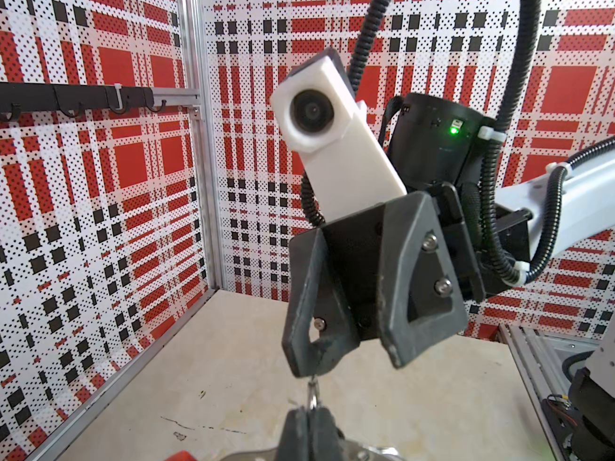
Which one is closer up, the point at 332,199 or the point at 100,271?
The point at 332,199, by the look of it.

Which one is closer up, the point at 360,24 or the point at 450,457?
The point at 450,457, by the look of it.

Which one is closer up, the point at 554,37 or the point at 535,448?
The point at 535,448, by the look of it.

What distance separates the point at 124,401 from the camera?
It's roughly 53.2 centimeters from the lens.

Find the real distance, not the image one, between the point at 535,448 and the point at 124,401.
Roughly 66.7 centimeters in a straight line.

